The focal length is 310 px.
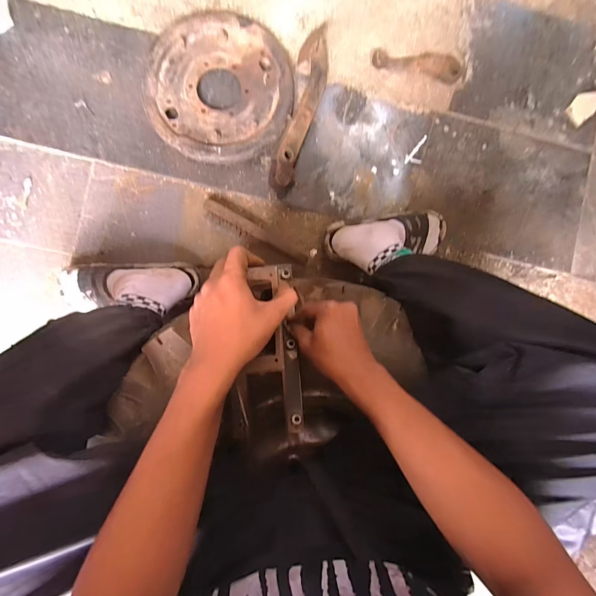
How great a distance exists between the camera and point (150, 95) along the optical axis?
600 mm

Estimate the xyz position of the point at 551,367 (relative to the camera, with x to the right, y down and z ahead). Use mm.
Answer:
(287, 79, 357)

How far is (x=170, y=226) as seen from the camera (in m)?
0.65

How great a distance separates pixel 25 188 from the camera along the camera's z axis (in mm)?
610

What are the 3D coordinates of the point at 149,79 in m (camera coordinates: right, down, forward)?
(-0.280, -0.413, 0.596)

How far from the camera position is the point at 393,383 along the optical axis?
1.190 feet

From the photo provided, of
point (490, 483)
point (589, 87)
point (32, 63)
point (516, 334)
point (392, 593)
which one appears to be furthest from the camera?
point (589, 87)

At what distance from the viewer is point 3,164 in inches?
23.73

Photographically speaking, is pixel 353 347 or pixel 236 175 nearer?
pixel 353 347

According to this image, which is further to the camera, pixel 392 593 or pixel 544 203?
pixel 544 203

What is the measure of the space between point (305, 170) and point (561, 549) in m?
0.66

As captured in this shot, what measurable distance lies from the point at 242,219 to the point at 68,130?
14.75 inches

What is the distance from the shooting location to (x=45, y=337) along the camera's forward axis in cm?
43.2

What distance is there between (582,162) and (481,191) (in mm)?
241

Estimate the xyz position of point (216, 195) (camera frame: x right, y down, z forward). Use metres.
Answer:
(-0.169, -0.213, 0.653)

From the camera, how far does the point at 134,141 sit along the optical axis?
2.054 ft

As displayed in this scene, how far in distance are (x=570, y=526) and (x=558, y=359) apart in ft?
0.58

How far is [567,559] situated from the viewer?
276 millimetres

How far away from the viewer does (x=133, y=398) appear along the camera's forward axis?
0.46 meters

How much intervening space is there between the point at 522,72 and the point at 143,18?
0.80 meters

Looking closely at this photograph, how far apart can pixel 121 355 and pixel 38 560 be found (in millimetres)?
221

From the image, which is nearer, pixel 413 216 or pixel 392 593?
pixel 392 593

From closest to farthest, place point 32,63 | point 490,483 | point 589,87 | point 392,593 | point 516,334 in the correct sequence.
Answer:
point 392,593 → point 490,483 → point 516,334 → point 32,63 → point 589,87
